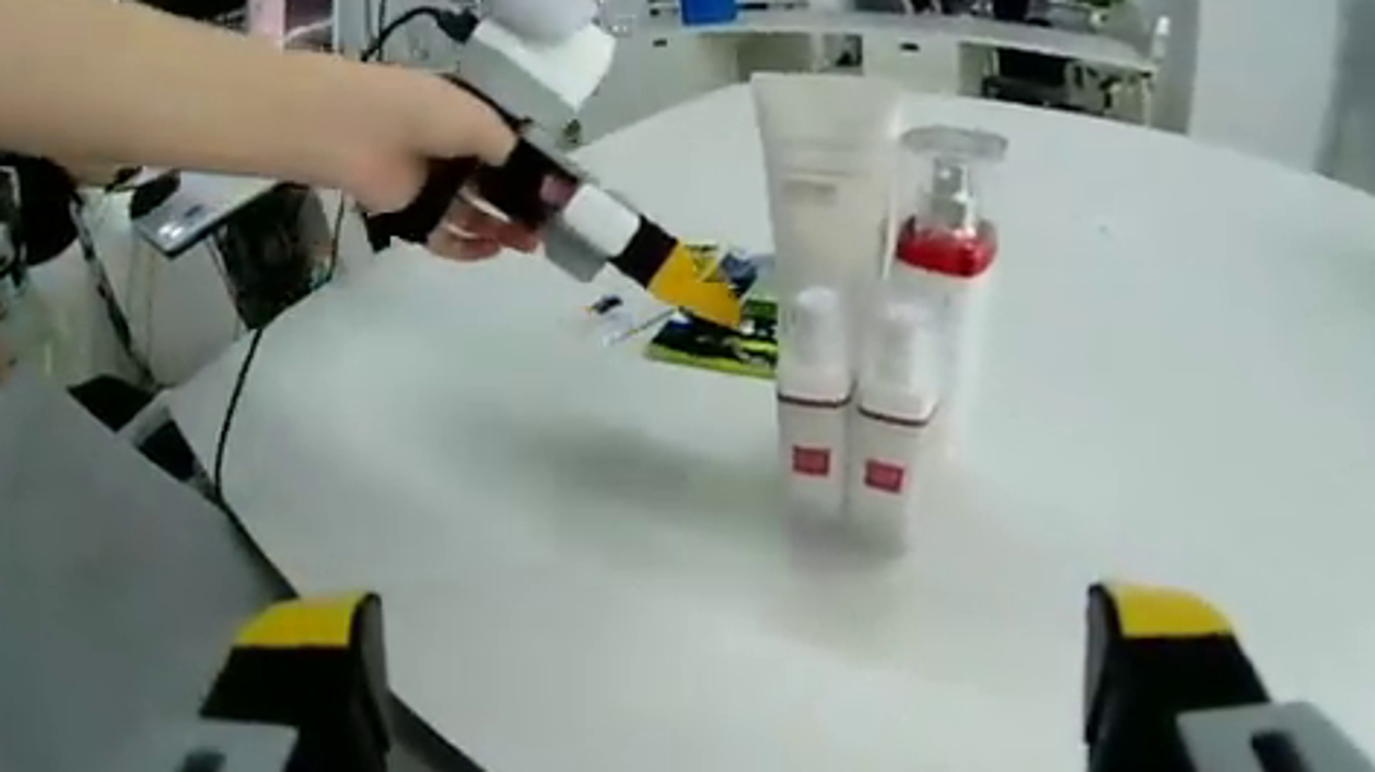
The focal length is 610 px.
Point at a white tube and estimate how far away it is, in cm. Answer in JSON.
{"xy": [828, 126], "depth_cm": 22.4}
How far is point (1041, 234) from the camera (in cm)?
51.2
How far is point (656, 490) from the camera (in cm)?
29.5
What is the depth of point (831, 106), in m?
0.22
